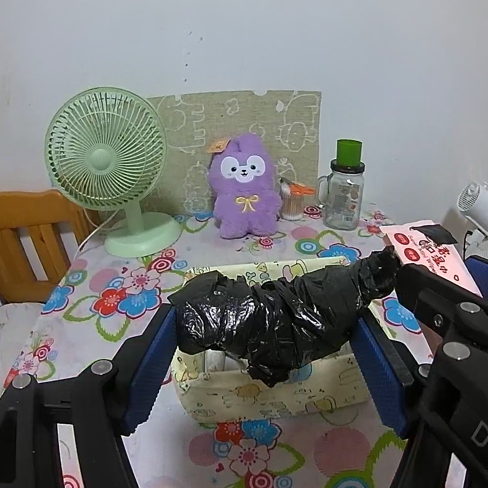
If a hand at the photo's centre reaches for the green lid at column 350, row 149, does it go right or left? Right.
If the purple plush at column 248, row 204 stays put and the green lid at column 350, row 149 is nudged so they touch, which way is the green lid at column 350, row 149 nudged, left or right, as the camera sees it? Left.
